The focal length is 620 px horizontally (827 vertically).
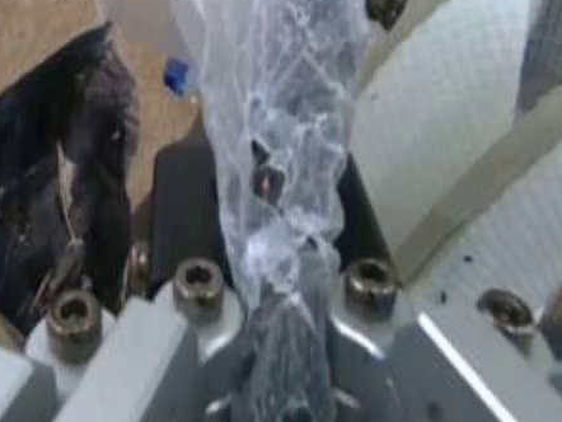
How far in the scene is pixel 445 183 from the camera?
0.508 feet

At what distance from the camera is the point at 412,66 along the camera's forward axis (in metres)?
0.146

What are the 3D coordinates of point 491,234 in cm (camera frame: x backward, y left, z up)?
(-15.3, -4.8, -0.4)

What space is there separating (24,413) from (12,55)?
0.512m

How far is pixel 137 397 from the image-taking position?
7.9 cm

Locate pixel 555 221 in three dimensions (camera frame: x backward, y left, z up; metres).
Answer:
(-0.157, -0.064, -0.001)

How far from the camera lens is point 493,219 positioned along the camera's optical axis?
0.498 ft

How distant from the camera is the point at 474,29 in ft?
0.487

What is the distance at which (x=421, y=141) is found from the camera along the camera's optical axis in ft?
0.496

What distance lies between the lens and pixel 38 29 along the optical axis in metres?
0.556

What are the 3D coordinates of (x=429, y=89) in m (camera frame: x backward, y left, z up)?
(-0.148, -0.034, 0.021)

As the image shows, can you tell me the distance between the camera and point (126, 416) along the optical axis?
7.6cm

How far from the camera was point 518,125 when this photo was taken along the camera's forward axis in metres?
0.155
